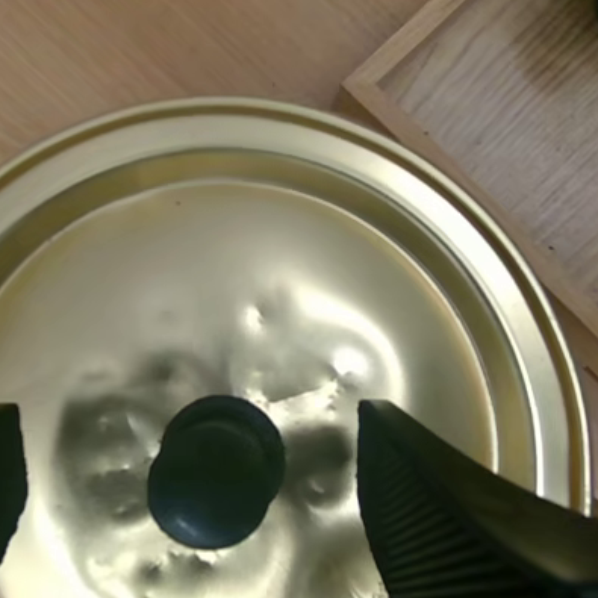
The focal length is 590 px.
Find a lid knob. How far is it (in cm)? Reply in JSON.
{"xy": [217, 471], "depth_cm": 10.8}
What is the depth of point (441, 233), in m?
0.141
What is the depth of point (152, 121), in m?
0.141
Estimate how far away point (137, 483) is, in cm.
13.3
